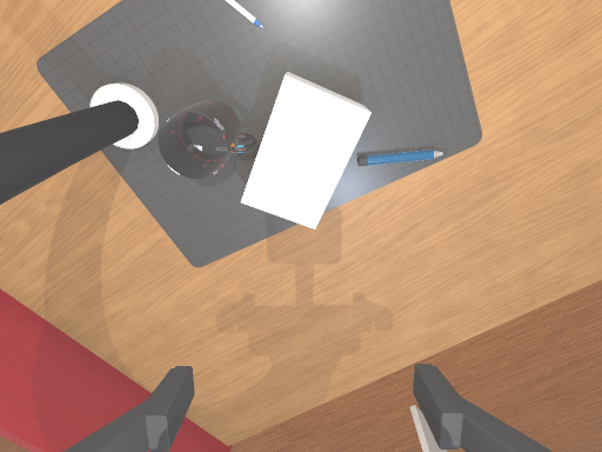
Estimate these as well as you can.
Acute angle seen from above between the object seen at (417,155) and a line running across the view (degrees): 6
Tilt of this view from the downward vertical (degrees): 28
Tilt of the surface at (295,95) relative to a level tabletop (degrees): 0
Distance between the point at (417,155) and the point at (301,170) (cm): 18.3
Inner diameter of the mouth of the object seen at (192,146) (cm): 8.1
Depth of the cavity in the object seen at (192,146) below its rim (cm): 10.2
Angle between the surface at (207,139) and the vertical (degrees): 90
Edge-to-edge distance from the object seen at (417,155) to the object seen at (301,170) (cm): 2.6
